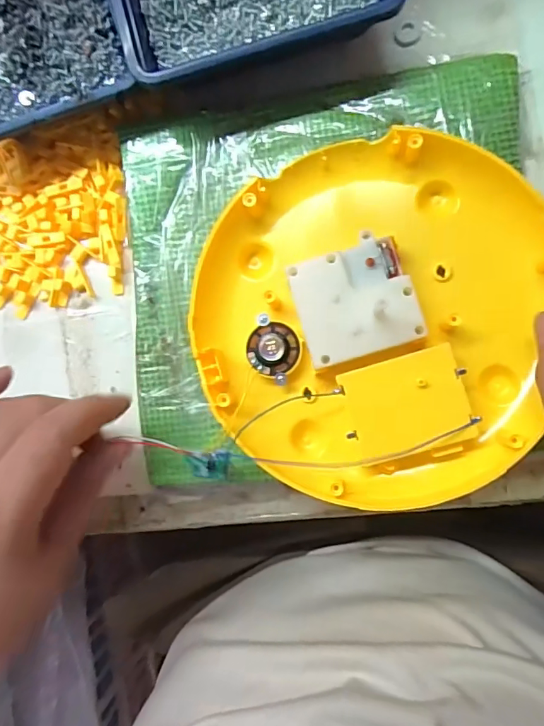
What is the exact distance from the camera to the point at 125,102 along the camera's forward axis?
28.1cm

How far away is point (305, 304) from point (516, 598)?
0.772 feet

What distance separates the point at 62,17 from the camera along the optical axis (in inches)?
10.15

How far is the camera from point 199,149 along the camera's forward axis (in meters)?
0.27

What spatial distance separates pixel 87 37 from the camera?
25.7 cm

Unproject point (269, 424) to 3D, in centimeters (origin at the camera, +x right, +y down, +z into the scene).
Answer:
(-0.2, 3.3, 24.6)

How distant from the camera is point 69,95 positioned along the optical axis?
0.26 metres

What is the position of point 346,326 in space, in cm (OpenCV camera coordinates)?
(3.6, -1.8, 22.2)

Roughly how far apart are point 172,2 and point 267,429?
0.768 ft

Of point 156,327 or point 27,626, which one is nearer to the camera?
point 27,626

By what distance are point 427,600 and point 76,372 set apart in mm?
256

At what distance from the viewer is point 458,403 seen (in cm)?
22.2

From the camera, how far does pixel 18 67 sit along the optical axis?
264mm

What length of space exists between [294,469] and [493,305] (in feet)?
0.43

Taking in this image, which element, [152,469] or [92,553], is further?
[92,553]

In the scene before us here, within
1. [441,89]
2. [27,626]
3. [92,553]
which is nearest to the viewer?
[27,626]

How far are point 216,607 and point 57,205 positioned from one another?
0.29 meters

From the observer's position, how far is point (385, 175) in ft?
0.82

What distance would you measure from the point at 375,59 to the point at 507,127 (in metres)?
0.09

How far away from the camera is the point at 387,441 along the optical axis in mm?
227

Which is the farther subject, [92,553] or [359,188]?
[92,553]

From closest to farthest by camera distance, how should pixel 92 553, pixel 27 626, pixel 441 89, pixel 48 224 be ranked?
pixel 27 626, pixel 441 89, pixel 48 224, pixel 92 553

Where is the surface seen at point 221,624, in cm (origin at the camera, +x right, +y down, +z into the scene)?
(-3.3, 17.1, 30.1)
